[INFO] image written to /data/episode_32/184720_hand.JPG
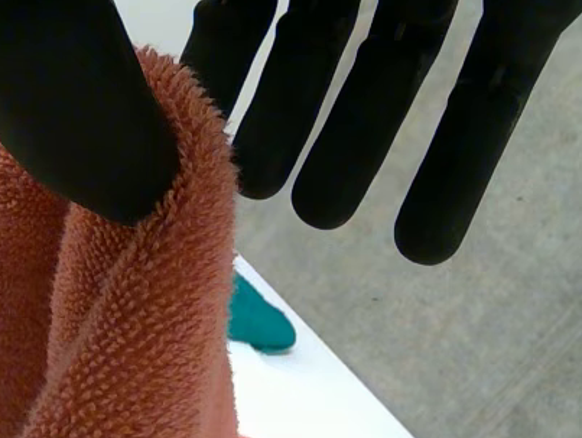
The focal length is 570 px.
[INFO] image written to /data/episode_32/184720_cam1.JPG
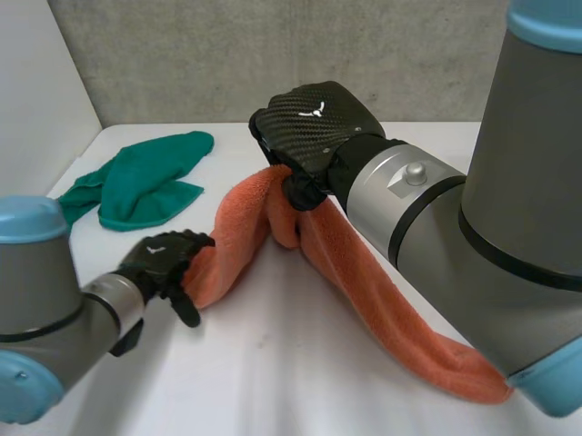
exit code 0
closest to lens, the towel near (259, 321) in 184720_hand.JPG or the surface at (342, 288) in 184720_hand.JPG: The towel near (259, 321) in 184720_hand.JPG
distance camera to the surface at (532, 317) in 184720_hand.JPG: 67.4 cm
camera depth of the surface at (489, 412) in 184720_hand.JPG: 68.4 cm
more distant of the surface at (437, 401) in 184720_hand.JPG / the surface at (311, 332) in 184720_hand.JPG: The surface at (311, 332) in 184720_hand.JPG
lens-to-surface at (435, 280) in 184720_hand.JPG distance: 74.8 cm
